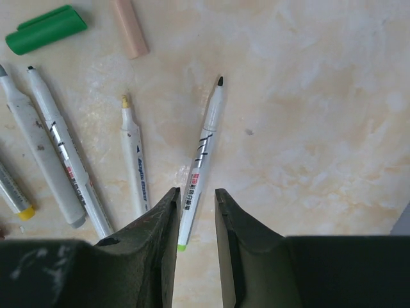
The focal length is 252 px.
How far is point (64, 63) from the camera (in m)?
0.15
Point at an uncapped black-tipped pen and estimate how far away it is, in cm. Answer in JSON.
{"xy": [206, 131], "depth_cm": 16.8}
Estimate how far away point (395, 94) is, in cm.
18.7
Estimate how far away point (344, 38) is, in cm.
16.6
